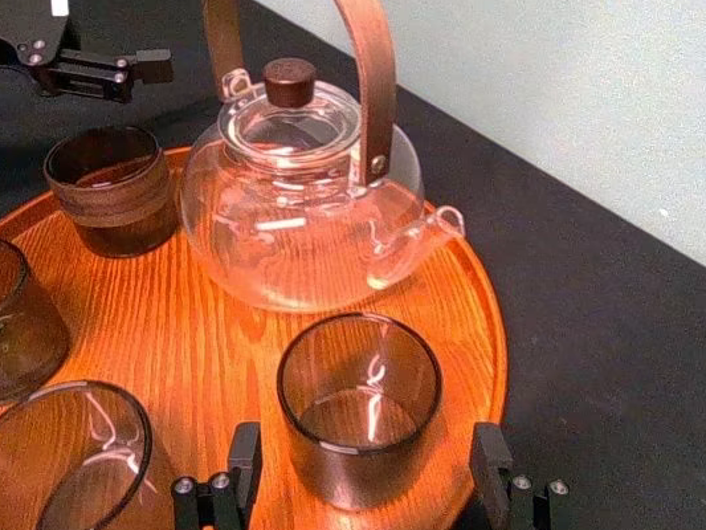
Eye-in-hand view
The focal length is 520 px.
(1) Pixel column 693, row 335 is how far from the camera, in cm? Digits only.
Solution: 29.9
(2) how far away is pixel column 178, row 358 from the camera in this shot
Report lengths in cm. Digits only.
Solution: 28.3
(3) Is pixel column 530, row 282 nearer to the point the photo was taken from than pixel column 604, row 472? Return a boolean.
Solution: false
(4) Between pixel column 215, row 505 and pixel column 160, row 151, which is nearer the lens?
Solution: pixel column 215, row 505
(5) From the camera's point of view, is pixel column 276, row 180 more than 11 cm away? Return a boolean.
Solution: true
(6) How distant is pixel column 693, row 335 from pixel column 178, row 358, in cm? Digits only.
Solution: 29.3
